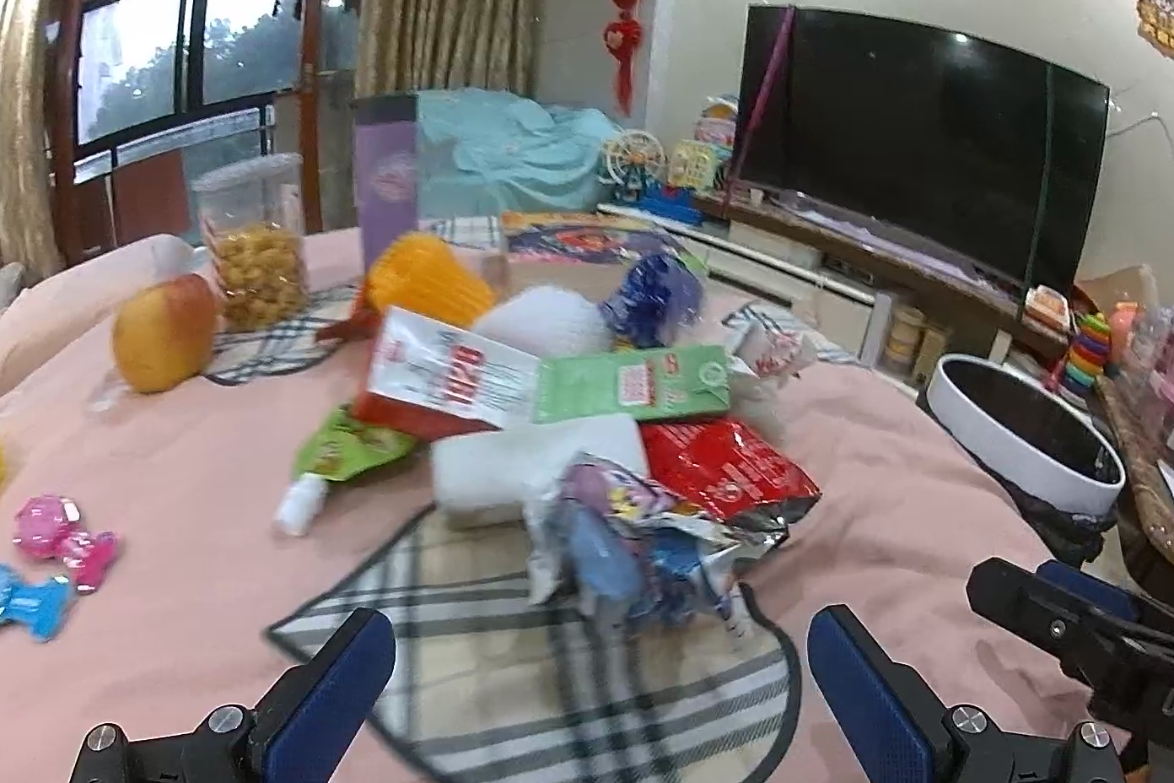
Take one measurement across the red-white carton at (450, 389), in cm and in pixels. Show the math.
Physical span ≈ 5.3 cm
Edges: (433, 439), (470, 332)
Span in the image = sqrt((470 - 433)^2 + (439 - 332)^2) = 113 px
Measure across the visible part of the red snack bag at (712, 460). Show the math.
Physical span ≈ 7.1 cm
Edges: (657, 423), (799, 518)
Span in the image = sqrt((799 - 657)^2 + (518 - 423)^2) = 171 px
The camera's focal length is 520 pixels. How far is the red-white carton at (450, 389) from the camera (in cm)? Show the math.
Depth = focal length * physical span / span in the image = 520 * 5.3 / 113 = 24.4 cm
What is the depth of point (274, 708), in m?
0.07
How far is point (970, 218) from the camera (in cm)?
101.4
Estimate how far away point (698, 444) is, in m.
0.21
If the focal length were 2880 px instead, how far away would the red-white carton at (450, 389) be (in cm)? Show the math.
Depth = focal length * physical span / span in the image = 2880 * 5.3 / 113 = 135.1 cm
